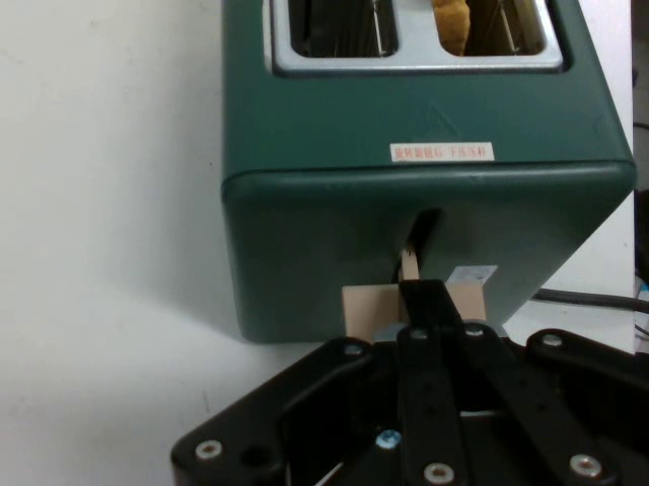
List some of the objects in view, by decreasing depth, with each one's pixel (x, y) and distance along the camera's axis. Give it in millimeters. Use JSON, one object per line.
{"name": "black power cord", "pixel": [544, 295], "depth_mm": 328}
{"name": "bread slice", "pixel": [452, 17], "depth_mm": 208}
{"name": "green toaster", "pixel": [352, 135], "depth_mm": 179}

